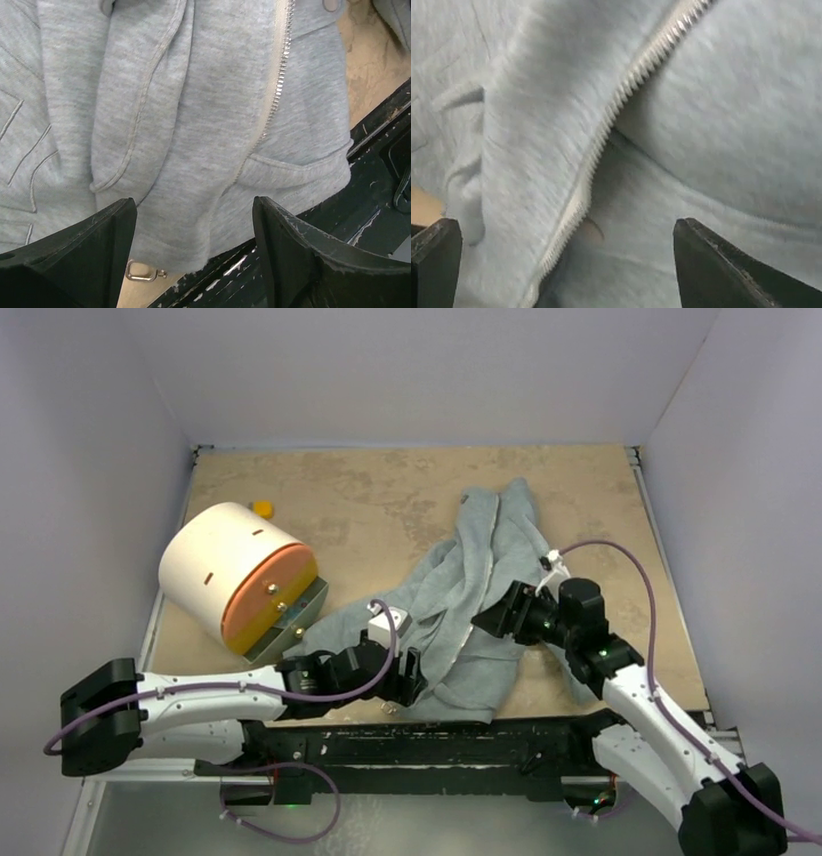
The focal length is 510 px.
Estimate the distance from the camera to the spot at (671,132).
Answer:
Roughly 16.3cm from the viewpoint.
Give me the range from the camera to the zipper strip at (616,104).
Answer:
I'd say 16.1cm.
Depth estimate for the spot at (534,271), please.
Answer:
21.1cm from the camera.
Distance, the zipper strip at (616,104) to the spot at (532,114)?
Answer:
~3.4cm
whats closer to the camera the spot at (472,234) or the spot at (532,114)
Answer:
The spot at (532,114) is nearer.
What is the depth separation between the spot at (692,275) and the spot at (751,234), the farther of the two?
Answer:
The spot at (751,234) is farther by 6.0cm.
So how far is the spot at (584,48) from the spot at (472,234)?
Answer:
About 12.6cm apart.
